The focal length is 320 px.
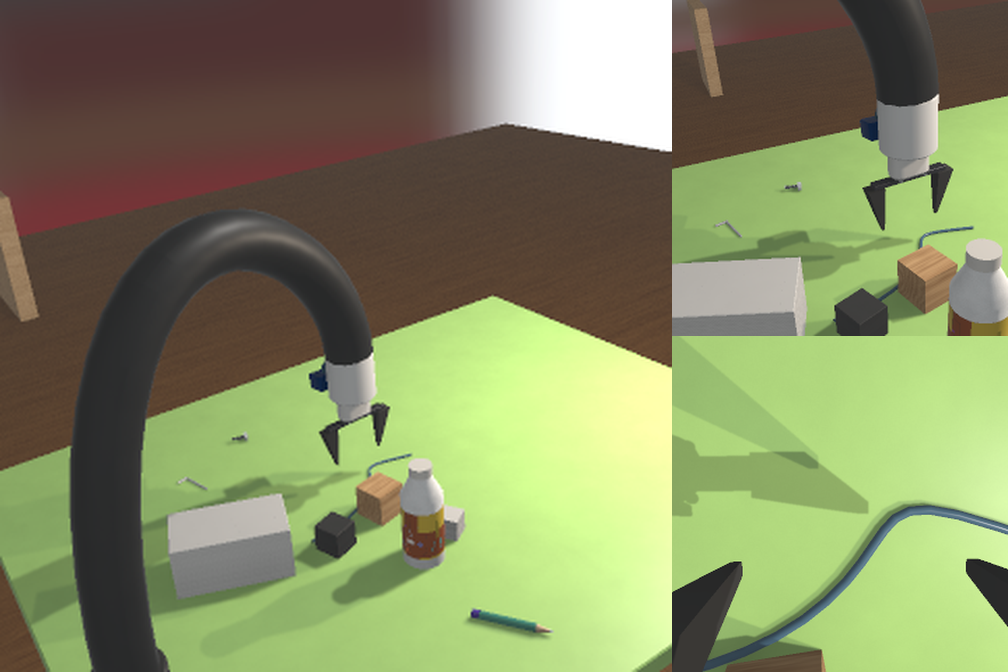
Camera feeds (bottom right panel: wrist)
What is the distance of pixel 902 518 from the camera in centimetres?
14.6

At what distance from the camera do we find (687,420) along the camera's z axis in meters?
0.13

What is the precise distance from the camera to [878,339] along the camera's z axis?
0.426 ft

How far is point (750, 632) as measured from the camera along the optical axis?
0.525ft

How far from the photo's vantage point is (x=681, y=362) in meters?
0.13

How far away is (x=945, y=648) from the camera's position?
16.8cm

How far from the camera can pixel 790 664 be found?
157 mm

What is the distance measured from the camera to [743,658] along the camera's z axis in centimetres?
16.3

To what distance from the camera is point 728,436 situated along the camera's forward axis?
13.6cm

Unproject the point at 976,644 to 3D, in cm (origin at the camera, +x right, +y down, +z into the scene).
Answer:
(6.6, 6.7, 16.8)
